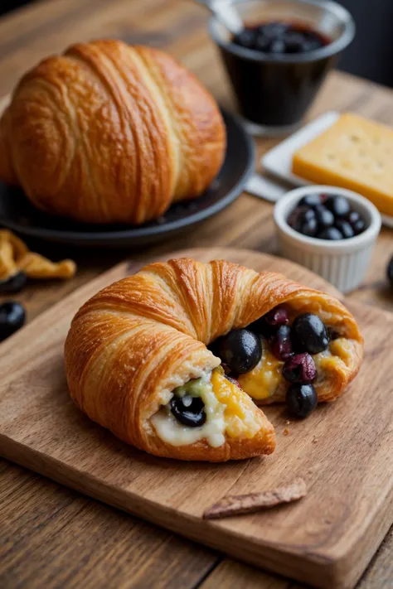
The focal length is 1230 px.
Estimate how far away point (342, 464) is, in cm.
52.6
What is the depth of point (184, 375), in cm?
52.4
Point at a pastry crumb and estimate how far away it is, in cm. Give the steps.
Position in the image: (256, 500)
Edges: (203, 514), (306, 488)
Span in the image = √((306 - 203)² + (514 - 488)²) = 106 px
True span ≈ 4.4 cm
Distance from the camera = focal length × true span / span in the image = 1230 × 4.4 / 106 = 51.1 cm
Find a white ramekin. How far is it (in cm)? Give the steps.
Position in the image: (325, 251)
Edges: (275, 205), (367, 264)
Span in the image = √((367 - 275)² + (264 - 205)²) = 109 px
True span ≈ 5.8 cm
Distance from the camera = focal length × true span / span in the image = 1230 × 5.8 / 109 = 65.4 cm
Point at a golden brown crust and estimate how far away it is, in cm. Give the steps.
Position in the image: (175, 340)
Edges: (68, 373), (344, 308)
Span in the image = √((344 - 68)² + (373 - 308)²) = 284 px
True span ≈ 12.7 cm
Distance from the camera = focal length × true span / span in the image = 1230 × 12.7 / 284 = 55.0 cm
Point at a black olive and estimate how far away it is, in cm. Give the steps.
Position in the image: (240, 350)
Edges: (231, 330), (249, 370)
Span in the image = √((249 - 231)² + (370 - 330)²) = 44 px
True span ≈ 2.0 cm
Distance from the camera = focal length × true span / span in the image = 1230 × 2.0 / 44 = 55.9 cm
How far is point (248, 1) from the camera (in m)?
0.827
